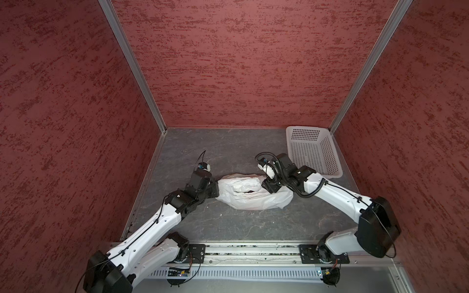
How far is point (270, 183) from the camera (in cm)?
75.2
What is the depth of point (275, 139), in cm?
119.8
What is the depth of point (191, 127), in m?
1.27
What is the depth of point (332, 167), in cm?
97.2
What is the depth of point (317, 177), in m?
0.57
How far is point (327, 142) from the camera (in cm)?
106.4
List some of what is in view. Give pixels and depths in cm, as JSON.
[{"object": "white perforated plastic basket", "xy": [315, 145], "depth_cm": 114.4}]
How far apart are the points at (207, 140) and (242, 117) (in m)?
0.28
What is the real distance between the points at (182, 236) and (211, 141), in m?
0.62
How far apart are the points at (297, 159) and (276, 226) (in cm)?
41.6
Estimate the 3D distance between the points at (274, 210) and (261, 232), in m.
0.12
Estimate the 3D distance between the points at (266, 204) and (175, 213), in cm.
42.7
